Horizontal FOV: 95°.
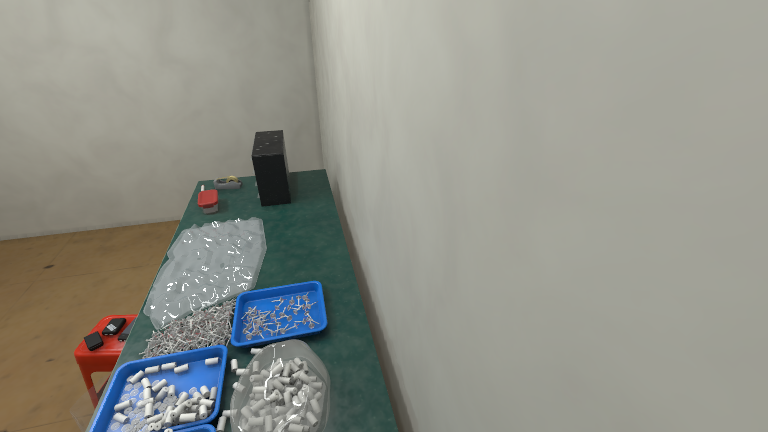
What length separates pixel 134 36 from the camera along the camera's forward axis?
2.526 m

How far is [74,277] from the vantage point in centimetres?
259.1

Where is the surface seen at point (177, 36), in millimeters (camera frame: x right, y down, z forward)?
(-1499, -1303, 2587)

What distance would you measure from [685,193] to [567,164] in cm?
9.6

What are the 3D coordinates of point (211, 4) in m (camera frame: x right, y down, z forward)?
(-1.230, -1.509, 2.543)

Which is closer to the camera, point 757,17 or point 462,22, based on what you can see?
point 757,17

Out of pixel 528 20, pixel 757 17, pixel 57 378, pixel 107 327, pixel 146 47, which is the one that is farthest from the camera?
pixel 146 47

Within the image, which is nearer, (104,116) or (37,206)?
(104,116)

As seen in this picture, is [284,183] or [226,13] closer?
[284,183]

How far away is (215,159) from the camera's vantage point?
3.088 m

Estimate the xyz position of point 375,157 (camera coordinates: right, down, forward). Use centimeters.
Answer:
(-2.5, -17.0, 103.5)

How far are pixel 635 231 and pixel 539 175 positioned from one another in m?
0.106

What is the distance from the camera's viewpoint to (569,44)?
27.8 centimetres

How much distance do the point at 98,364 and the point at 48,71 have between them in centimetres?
224.5

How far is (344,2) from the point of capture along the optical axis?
121.2 cm

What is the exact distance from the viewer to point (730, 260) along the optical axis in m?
0.189

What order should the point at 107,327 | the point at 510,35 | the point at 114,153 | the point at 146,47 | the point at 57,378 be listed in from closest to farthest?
1. the point at 510,35
2. the point at 107,327
3. the point at 57,378
4. the point at 146,47
5. the point at 114,153

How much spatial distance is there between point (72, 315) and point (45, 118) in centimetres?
149.7

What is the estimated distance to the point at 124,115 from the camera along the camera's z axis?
275.4 cm

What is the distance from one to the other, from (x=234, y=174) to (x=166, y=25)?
1.201m

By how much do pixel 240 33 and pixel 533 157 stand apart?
2.942m

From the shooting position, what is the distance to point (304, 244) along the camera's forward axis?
166.6 cm

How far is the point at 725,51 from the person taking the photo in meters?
0.180
